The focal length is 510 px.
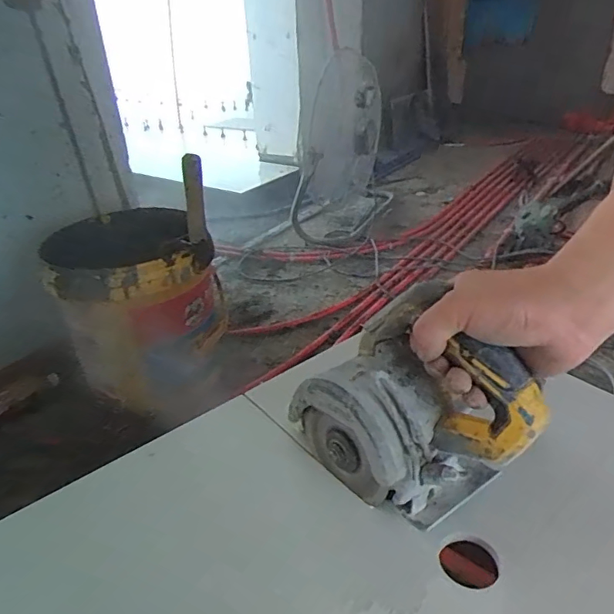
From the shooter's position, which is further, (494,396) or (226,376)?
(226,376)

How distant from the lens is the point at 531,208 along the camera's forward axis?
5.179ft

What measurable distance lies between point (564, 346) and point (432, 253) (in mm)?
1297

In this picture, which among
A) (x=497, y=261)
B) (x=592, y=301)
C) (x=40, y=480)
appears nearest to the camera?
(x=592, y=301)

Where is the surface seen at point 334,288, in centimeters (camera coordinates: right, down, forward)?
(7.7, -5.3, 143.2)

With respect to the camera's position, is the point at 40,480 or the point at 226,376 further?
the point at 226,376

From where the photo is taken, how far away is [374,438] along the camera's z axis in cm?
35.3

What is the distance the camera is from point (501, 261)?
1.437 meters

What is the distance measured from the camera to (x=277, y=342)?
1.181 m

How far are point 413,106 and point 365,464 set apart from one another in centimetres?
263.1

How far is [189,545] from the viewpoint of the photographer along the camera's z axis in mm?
478

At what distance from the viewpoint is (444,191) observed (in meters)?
2.085

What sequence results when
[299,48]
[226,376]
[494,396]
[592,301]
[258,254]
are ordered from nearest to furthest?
[592,301], [494,396], [226,376], [258,254], [299,48]

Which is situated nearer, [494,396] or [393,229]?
[494,396]

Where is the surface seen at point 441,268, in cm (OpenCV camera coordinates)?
(39.6, -11.5, 149.3)

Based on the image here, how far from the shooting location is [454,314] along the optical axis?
321mm

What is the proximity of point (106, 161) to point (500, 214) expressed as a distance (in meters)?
1.331

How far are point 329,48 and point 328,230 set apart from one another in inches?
29.80

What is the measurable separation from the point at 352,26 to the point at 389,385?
2.334m

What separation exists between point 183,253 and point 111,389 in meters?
0.303

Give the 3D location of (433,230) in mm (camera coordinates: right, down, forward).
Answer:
(423, -257, 1702)

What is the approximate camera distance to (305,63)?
6.759ft

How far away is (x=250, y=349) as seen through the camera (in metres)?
1.144
